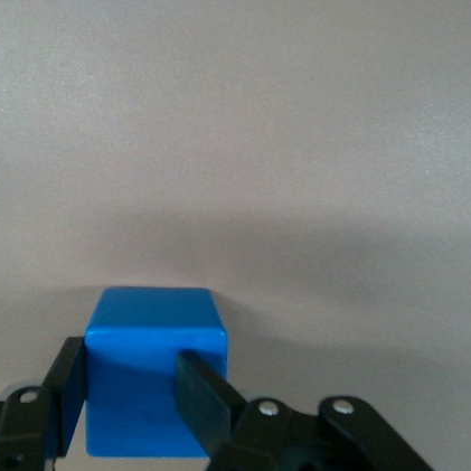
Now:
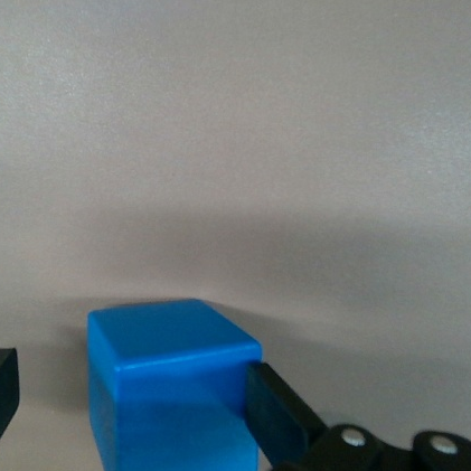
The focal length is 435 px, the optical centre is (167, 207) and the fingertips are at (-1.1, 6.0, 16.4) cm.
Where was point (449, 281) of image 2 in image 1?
[442, 274]
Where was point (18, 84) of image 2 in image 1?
[40, 85]
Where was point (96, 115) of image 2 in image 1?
[115, 115]
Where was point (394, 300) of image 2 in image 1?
[389, 293]
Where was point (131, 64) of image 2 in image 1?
[148, 67]
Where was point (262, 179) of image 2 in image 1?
[269, 177]
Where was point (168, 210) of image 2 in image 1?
[181, 205]
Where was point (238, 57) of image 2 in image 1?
[249, 62]
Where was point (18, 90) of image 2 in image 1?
[40, 90]
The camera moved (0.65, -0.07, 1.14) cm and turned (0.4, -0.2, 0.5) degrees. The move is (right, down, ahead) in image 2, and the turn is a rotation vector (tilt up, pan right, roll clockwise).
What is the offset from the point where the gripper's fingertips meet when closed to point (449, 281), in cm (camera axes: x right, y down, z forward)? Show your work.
Same point in image 1: (442, 274)
Lens distortion: small
With the camera's turn undone = (442, 274) rotated by (-0.4, 0.2, -0.5) degrees = (445, 275)
Disparity in y = 275 - 281 = -6 px, too small to triangulate
Depth ~ 17.9 cm
Right of the camera ~ 11.8 cm
Down from the camera ~ 3.1 cm
From the fingertips = (right, down, depth) - fingertips = (11.8, 3.1, 17.9) - (-1.1, 6.0, 16.4) = (12.9, -2.9, 1.5) cm
If I closed now, would that point be between the fingertips? no
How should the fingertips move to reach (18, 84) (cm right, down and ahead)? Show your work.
Same point in image 1: (40, 85)
Lens distortion: small
With the camera's turn undone = (40, 85) rotated by (-0.4, 0.2, -0.5) degrees = (41, 89)
Disparity in x = 41 - 18 = 23 px
Pixels from centre = 41 - 167 = -126 px
Depth = (focal length * move right - pixels from centre * move ahead) / disparity = (435 * 0.65 - (-126) * 1.14) / 23 = (282.75 - (-143.64)) / 23 = 426.39 / 23 = 18.5 cm
Right of the camera = (x - centre x) * depth / focal length = (18 - 167) * 18.5 / 435 = -6.3 cm
Down from the camera = (y - centre y) * depth / focal length = (84 - 207) * 18.5 / 435 = -5.2 cm
From the fingertips = (right, down, depth) - fingertips = (-6.3, -5.2, 18.5) - (-1.1, 6.0, 16.4) = (-5.2, -11.2, 2.1) cm
If I closed now, would that point be between the fingertips? no
